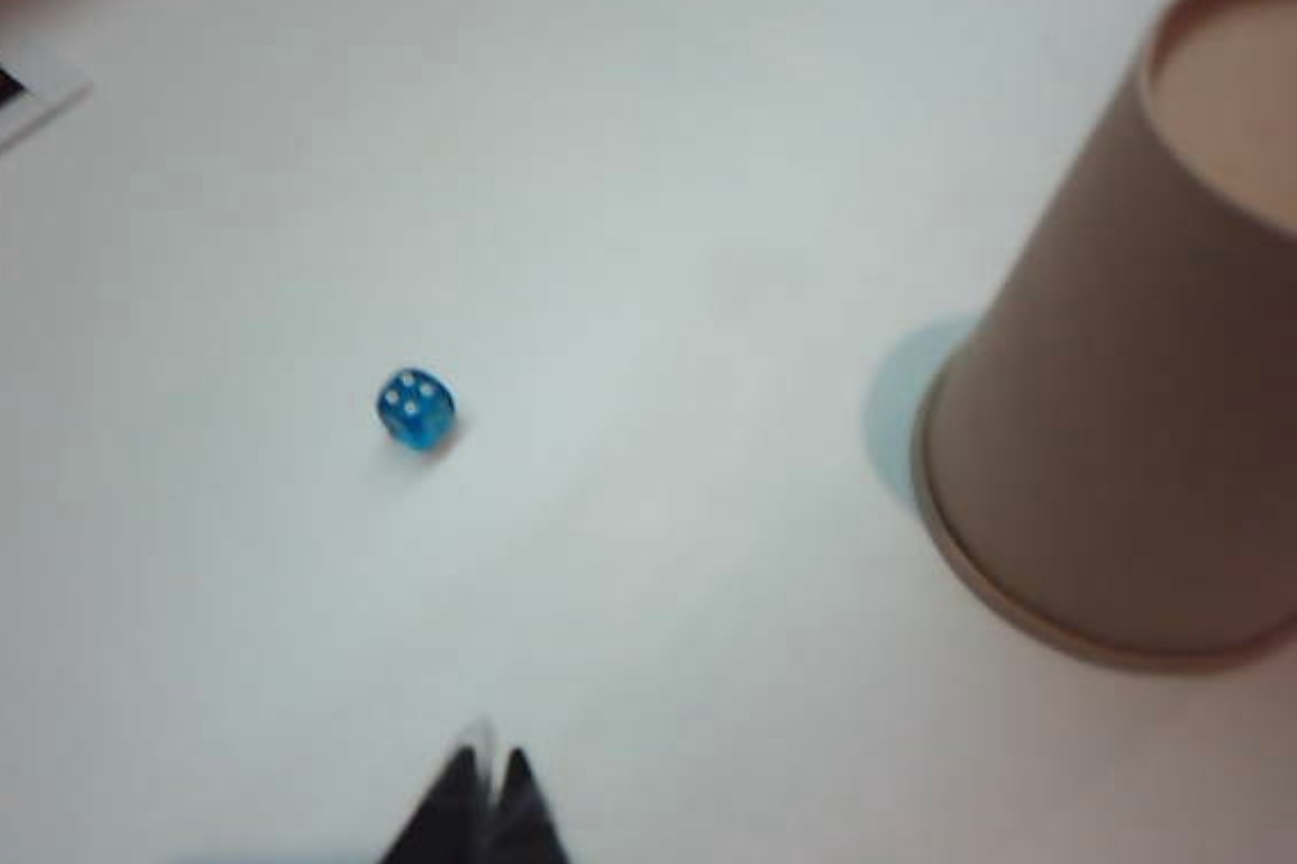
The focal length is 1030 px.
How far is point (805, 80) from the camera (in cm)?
26.1
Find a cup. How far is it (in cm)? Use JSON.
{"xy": [1106, 441], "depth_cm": 14.2}
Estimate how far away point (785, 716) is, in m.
0.175
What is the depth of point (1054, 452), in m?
0.152
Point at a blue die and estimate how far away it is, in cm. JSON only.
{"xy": [413, 406], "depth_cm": 20.3}
